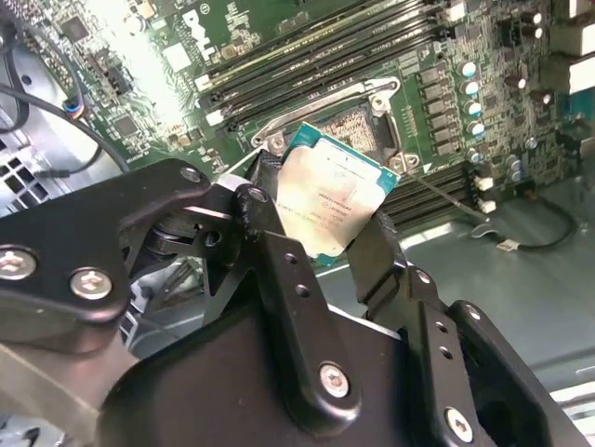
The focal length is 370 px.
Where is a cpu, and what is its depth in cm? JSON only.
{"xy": [334, 191], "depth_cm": 14.6}
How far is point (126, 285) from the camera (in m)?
0.067
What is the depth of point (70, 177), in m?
0.272
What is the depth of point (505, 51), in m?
0.227
